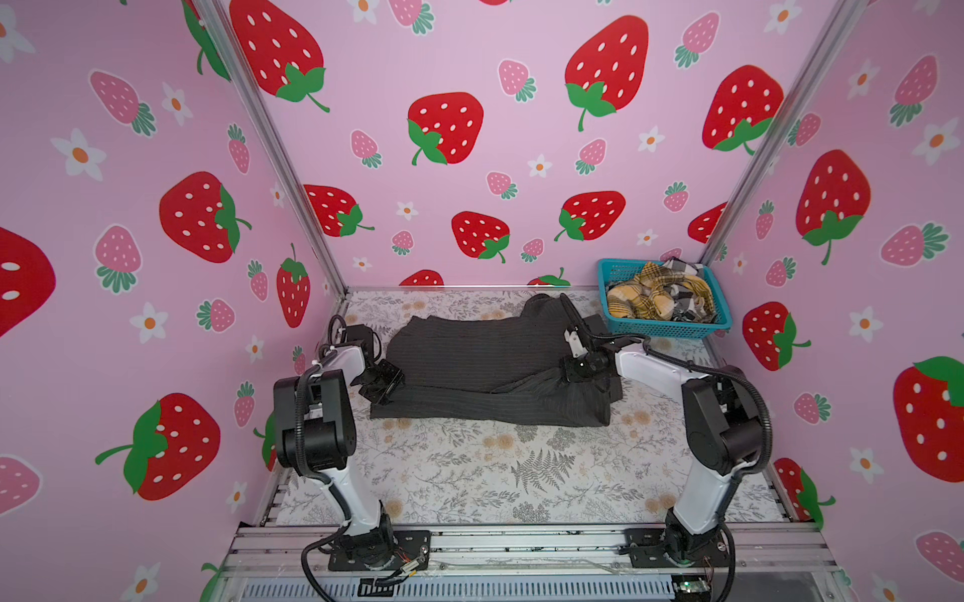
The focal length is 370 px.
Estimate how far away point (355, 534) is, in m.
0.634
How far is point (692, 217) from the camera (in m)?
1.073
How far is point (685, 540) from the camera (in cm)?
65.2
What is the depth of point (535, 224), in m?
1.088
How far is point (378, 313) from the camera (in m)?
1.171
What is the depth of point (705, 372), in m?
0.553
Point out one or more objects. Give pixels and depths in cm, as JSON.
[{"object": "grey white shirt in basket", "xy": [686, 307], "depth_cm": 100.7}, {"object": "yellow plaid shirt in basket", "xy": [643, 297], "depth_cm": 107.3}]
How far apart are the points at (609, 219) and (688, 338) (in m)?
0.422
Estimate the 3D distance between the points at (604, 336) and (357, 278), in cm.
84.8
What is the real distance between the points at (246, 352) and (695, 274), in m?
1.218
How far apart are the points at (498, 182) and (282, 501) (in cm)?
93.1
